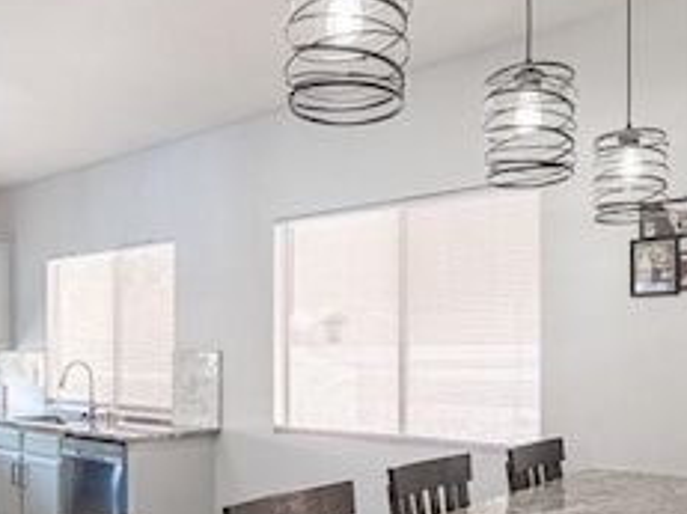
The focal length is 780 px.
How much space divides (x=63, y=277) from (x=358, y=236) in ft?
9.26

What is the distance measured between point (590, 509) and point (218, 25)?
2344 millimetres

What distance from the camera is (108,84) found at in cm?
397

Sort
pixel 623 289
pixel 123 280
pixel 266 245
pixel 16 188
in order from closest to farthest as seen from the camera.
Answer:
pixel 623 289, pixel 266 245, pixel 123 280, pixel 16 188

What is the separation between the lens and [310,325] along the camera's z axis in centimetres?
426

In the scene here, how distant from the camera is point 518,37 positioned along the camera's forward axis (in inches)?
140

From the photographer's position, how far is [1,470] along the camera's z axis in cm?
499

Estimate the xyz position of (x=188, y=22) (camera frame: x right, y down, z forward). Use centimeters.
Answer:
(-66, -95, 329)

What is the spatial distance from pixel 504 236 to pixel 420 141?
62 centimetres

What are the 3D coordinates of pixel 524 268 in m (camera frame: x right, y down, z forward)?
(0.76, 0.08, 3.54)

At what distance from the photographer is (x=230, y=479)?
4.40 m

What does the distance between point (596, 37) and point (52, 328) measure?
4322mm

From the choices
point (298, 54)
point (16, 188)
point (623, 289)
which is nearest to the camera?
point (298, 54)

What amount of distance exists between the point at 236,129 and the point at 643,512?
3.16 m

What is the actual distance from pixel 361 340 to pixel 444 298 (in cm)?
51

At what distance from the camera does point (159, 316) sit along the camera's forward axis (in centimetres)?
501

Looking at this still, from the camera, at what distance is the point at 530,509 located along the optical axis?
229cm

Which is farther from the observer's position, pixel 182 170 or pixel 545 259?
pixel 182 170

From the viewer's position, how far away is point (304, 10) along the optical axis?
1548 millimetres

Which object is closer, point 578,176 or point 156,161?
point 578,176

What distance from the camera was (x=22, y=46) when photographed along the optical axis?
3.45 m

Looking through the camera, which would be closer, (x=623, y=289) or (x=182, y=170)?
(x=623, y=289)

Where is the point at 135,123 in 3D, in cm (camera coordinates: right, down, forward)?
(-126, -77, 462)
